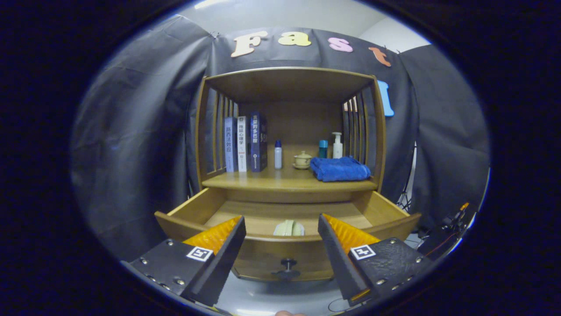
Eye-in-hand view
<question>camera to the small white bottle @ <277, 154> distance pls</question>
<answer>61.5 centimetres</answer>
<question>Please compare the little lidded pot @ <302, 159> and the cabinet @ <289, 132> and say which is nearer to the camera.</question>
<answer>The little lidded pot</answer>
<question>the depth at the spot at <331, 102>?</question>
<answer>62.7 centimetres</answer>
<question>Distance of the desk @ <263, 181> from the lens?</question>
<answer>43.3 centimetres</answer>
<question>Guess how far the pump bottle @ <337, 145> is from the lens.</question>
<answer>59.8 centimetres</answer>
